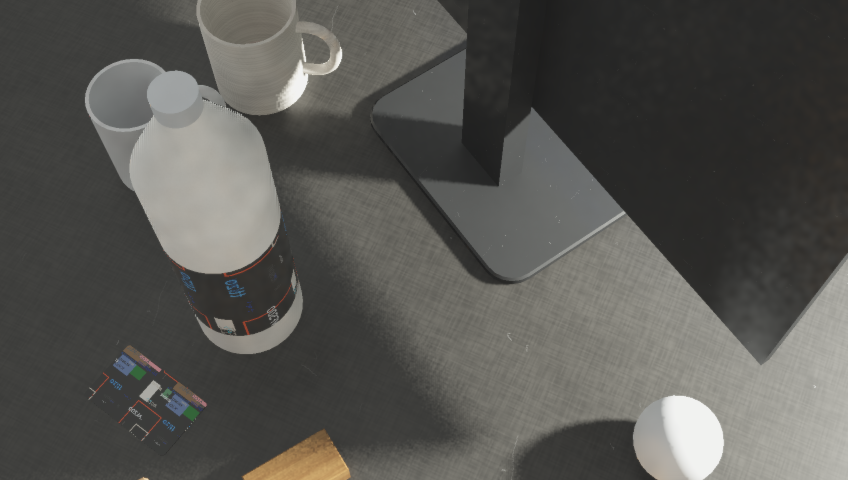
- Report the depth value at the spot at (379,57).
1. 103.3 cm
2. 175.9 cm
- 1
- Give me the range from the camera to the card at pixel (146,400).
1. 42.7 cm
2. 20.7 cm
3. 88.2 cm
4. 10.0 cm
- 3
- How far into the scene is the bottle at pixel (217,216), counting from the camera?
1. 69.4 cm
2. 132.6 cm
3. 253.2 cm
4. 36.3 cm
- 1
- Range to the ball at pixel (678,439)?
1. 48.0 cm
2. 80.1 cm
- 2
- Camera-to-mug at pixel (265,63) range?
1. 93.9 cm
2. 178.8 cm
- 1
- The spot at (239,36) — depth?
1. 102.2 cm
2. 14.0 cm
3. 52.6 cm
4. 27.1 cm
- 1
